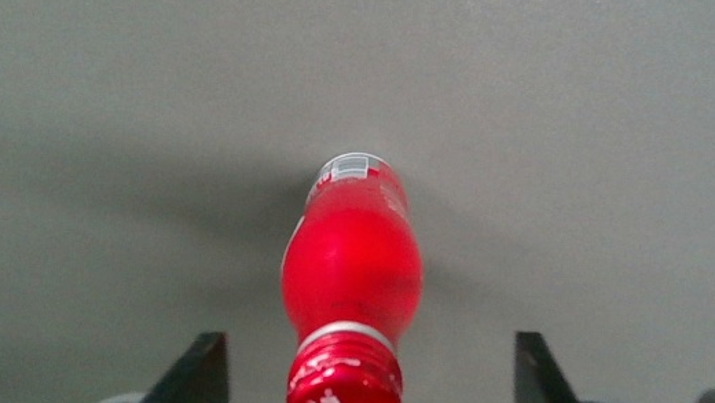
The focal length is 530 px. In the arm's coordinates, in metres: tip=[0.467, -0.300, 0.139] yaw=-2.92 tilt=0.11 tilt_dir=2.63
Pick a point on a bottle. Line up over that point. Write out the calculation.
Bottle: pixel (351, 262)
Where the gripper would land: (364, 345)
Error right in the picture ≈ -0.003 m
Error up in the picture ≈ 0.024 m
Picture right, in the arm's axes = (cos(yaw), sin(yaw)) = (cos(-2.92), sin(-2.92)) = (-0.976, -0.220)
Picture up, in the arm's axes = (-sin(yaw), cos(yaw)) = (0.220, -0.976)
Move = error right × picture right + error up × picture up = -0.003 × (-0.976, -0.220) + 0.024 × (0.220, -0.976) = (0.008, -0.023) m
New position = tip + move = (0.467, -0.300) + (0.008, -0.023) = (0.475, -0.323) m
Length of the move = √(0.008² + (-0.023)²) = 0.024 m
Lined up before moving (within 0.02 m)? 0.024 ≥ 0.02, so no
